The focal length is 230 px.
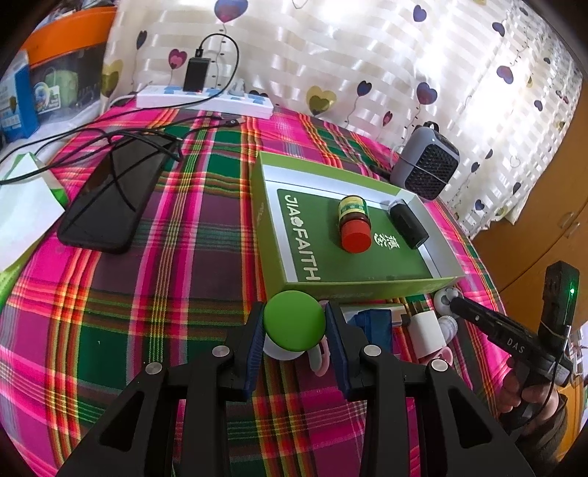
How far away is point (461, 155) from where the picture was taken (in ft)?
1.806

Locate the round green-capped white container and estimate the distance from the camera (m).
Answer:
[294,325], 0.108 m

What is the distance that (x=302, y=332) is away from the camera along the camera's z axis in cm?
10.7

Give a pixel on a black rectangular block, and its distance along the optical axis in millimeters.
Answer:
(408,226), 258 millimeters

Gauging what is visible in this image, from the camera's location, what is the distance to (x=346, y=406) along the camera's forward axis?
12.2 centimetres

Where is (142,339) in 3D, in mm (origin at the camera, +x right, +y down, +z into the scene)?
(-90, 54, 105)

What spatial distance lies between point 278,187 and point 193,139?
0.134 meters

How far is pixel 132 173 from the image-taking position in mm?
166

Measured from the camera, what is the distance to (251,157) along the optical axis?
258 millimetres

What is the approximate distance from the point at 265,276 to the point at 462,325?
0.252m

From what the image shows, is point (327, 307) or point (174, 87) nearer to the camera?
point (327, 307)

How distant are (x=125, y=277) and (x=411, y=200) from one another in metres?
0.358

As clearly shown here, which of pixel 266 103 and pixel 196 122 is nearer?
pixel 196 122

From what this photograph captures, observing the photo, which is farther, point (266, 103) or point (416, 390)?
point (266, 103)

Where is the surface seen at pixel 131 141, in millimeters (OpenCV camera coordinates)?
(-187, -124, 188)

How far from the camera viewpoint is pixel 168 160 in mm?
203

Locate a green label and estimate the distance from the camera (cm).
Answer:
(352, 207), 20.8 cm

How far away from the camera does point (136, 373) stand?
9.1 centimetres

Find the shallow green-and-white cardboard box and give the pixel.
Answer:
(331, 284)

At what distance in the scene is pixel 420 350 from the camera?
159 millimetres

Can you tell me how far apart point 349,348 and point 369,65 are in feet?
1.817
